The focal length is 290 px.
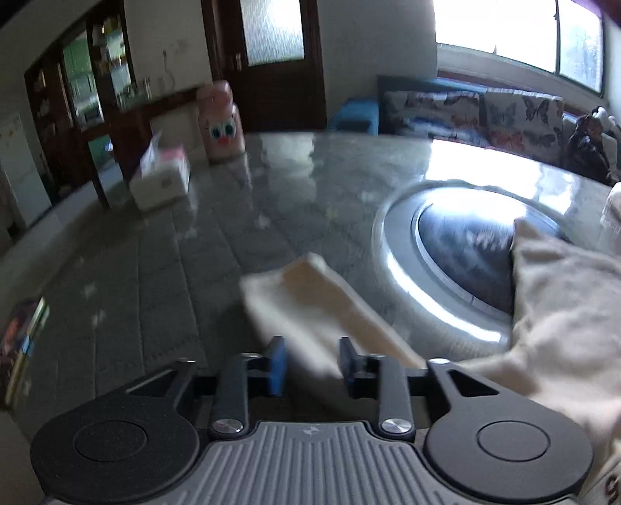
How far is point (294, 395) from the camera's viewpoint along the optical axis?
168mm

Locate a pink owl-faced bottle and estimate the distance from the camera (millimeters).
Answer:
[219, 120], 460 millimeters

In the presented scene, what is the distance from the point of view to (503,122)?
4.350ft

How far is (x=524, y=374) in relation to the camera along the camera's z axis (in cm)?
14.4

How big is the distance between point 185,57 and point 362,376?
8.275 feet

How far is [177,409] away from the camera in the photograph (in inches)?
2.51

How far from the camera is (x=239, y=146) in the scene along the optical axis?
515 millimetres

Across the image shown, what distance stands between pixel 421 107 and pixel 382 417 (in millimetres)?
1820

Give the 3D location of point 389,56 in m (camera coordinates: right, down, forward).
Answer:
(0.508, -1.434, 1.460)

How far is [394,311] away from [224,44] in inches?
99.30

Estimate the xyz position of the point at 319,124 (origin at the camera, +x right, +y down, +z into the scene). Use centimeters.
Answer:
(5.4, -107.7, 189.6)

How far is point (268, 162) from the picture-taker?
46.3cm

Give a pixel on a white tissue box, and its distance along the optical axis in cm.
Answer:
(161,179), 37.4 cm

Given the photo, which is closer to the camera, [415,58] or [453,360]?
[453,360]

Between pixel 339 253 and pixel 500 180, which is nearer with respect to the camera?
pixel 339 253

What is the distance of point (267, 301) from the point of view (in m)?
0.205

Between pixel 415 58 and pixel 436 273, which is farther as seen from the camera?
pixel 415 58

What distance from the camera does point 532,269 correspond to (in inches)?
9.40

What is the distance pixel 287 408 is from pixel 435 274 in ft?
0.578

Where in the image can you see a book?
(22,349)
